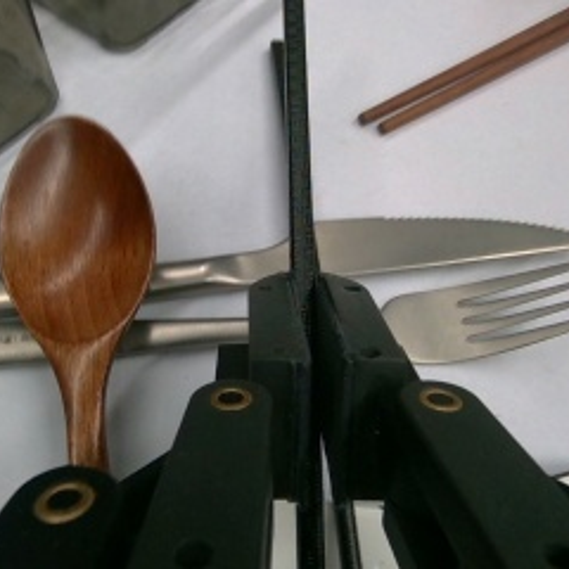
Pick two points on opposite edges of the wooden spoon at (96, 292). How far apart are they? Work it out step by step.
True size: about 3.6 cm
Edges: (8, 292), (145, 292)
Size in the image = 145 - 8 = 137 px
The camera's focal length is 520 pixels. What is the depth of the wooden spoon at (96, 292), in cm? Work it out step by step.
Distance from the camera = focal length * true size / size in the image = 520 * 3.6 / 137 = 13.7 cm
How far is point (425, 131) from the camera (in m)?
0.195
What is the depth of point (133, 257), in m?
0.143
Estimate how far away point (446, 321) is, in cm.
15.6
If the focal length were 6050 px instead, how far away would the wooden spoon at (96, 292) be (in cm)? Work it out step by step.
Distance from the camera = focal length * true size / size in the image = 6050 * 3.6 / 137 = 159.0 cm
